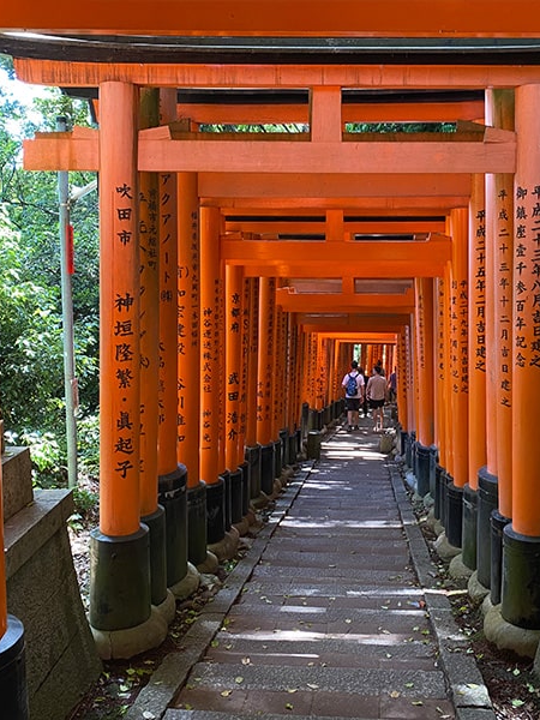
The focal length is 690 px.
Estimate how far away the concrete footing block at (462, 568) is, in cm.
660.5
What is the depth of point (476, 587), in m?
5.672
